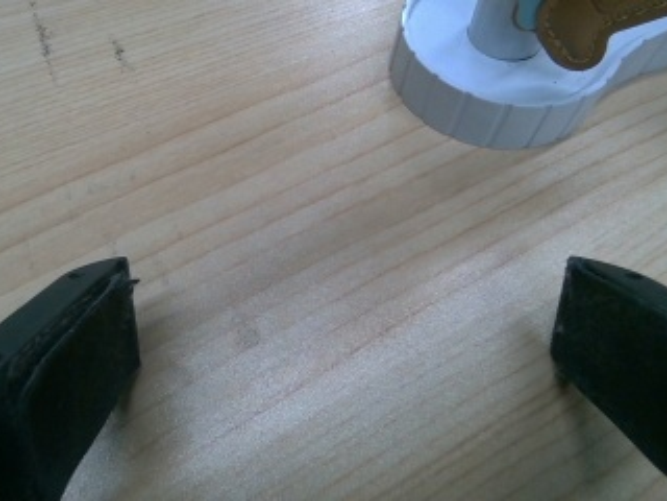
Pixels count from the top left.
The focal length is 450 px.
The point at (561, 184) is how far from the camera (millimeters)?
120
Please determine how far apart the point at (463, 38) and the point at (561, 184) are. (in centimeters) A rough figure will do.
5
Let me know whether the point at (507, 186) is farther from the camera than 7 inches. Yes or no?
no
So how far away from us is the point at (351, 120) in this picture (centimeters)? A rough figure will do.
13
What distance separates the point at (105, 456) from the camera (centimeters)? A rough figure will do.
8
